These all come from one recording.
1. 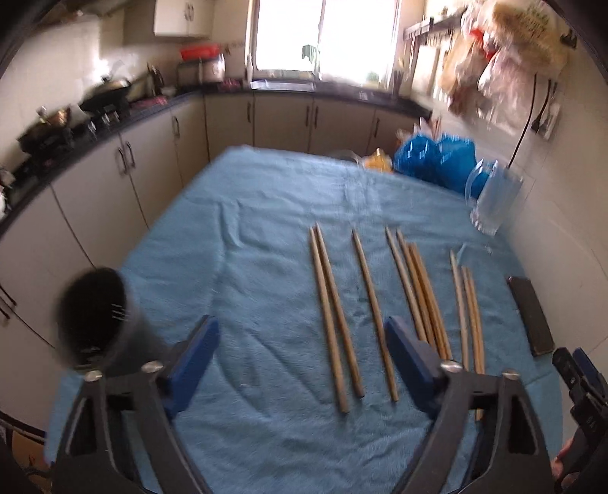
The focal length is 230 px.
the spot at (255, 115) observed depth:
1.27 metres
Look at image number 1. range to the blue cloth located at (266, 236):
0.32 metres
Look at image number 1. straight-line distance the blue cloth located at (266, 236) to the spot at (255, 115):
1.30 metres
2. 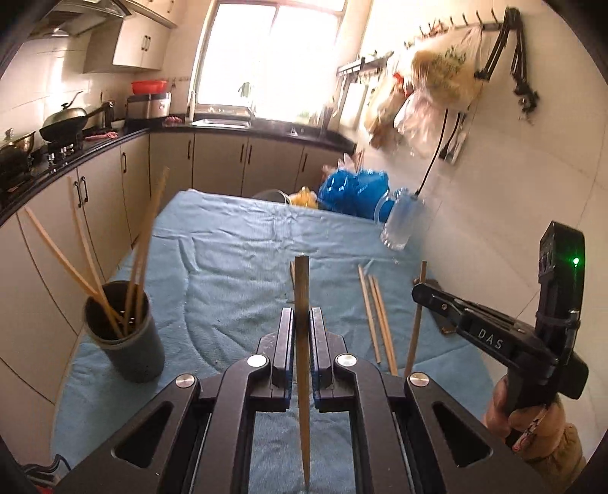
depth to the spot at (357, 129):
1.45 metres
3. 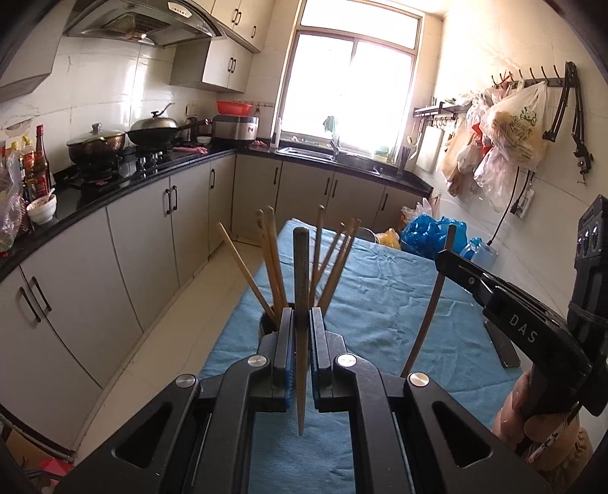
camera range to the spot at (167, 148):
1.04 metres
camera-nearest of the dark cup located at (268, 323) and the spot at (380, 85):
the dark cup located at (268, 323)
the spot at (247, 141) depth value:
1.55 metres
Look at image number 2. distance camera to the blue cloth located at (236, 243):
0.47 metres
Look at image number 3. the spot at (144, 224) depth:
0.83 metres
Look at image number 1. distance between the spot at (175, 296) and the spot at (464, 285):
0.39 metres
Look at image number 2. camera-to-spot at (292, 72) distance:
1.58 metres
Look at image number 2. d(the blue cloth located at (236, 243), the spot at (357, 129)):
1.40 metres
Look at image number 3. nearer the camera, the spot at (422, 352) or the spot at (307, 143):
the spot at (422, 352)
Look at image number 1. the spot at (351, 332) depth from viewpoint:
0.23 metres
